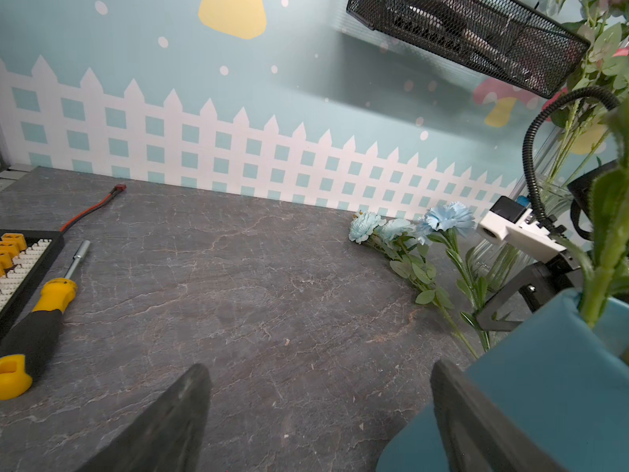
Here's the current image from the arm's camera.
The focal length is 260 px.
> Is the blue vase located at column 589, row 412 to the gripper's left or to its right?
Right
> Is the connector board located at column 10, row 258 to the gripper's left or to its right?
Left
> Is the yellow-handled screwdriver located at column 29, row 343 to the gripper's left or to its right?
Left
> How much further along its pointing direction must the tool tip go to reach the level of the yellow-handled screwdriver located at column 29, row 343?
About 9.0 cm
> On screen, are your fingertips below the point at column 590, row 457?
No
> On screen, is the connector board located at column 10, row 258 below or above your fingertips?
Above
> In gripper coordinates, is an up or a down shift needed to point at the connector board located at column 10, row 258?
Down
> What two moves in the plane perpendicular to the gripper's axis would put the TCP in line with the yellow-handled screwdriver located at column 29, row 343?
23.7 cm to the left and 8.7 cm down
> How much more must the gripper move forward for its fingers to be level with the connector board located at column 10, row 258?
About 17.8 cm
